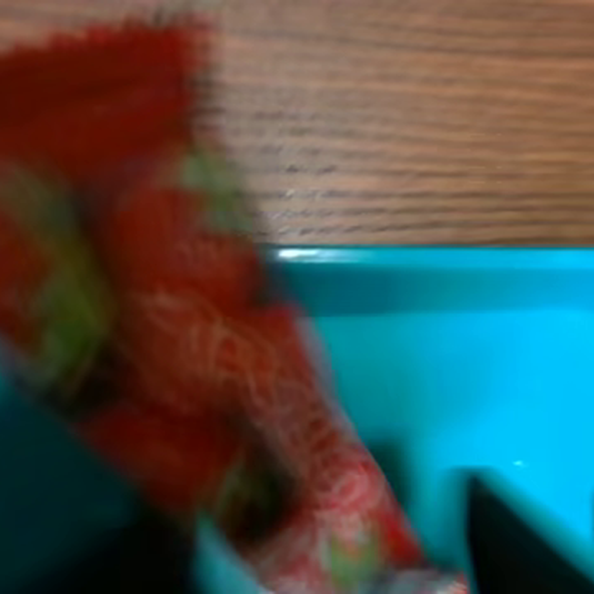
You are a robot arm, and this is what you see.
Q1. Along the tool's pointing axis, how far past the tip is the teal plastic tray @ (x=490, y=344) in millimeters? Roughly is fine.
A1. Around 37 millimeters

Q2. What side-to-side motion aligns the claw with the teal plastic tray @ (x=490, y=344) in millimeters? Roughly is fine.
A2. Right by 37 millimeters

